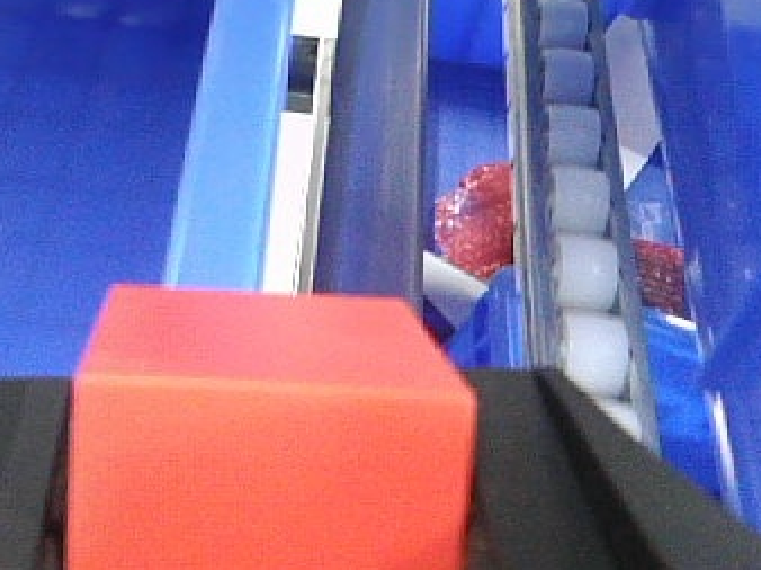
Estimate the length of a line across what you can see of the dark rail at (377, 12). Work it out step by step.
Real span: about 3.9 cm
Edges: (340, 12), (425, 14)
Span in pixels = sqrt((425 - 340)^2 + (14 - 12)^2) = 85 px
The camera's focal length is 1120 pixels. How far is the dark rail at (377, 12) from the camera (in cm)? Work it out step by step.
Distance = focal length * real span / span in pixels = 1120 * 3.9 / 85 = 51.4 cm
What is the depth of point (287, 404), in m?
0.088
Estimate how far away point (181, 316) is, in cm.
10.9
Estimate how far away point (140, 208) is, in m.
0.438
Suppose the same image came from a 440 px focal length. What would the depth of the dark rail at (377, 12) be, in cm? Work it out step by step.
Distance = focal length * real span / span in pixels = 440 * 3.9 / 85 = 20.2 cm
